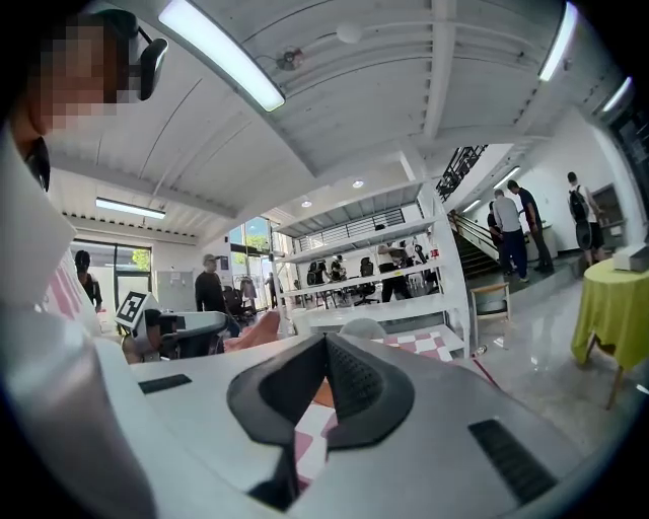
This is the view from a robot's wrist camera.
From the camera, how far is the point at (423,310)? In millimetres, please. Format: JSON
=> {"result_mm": 1332}
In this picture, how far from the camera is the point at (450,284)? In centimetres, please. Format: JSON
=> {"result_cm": 151.9}
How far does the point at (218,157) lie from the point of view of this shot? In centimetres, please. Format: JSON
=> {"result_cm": 163.0}
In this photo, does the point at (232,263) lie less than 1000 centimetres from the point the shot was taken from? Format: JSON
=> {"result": true}
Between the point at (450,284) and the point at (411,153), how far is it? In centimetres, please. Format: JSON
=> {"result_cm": 186.3}
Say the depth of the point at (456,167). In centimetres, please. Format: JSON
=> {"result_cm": 381.6}
